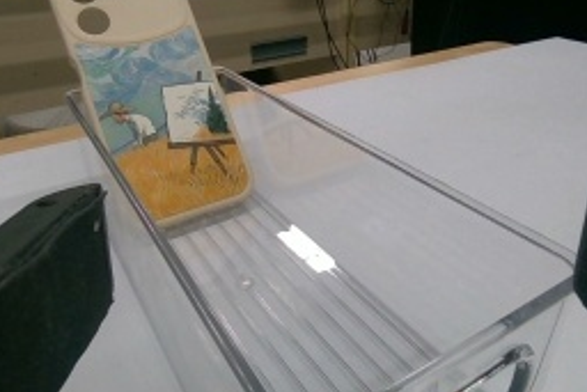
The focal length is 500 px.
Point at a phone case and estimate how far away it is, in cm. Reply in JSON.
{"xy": [120, 3], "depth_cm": 30.1}
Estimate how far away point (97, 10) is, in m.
0.294
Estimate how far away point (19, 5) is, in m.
1.233
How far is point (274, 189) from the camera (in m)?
0.314
